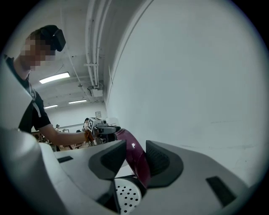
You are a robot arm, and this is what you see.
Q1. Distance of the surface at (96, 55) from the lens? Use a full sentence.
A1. The estimated depth of the surface at (96, 55) from the camera is 1123 millimeters.

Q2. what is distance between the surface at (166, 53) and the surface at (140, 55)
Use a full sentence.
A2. The actual distance between the surface at (166, 53) and the surface at (140, 55) is close to 259 millimeters.

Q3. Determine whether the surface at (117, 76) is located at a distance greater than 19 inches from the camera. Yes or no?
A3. yes

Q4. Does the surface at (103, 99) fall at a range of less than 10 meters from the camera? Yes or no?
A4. yes

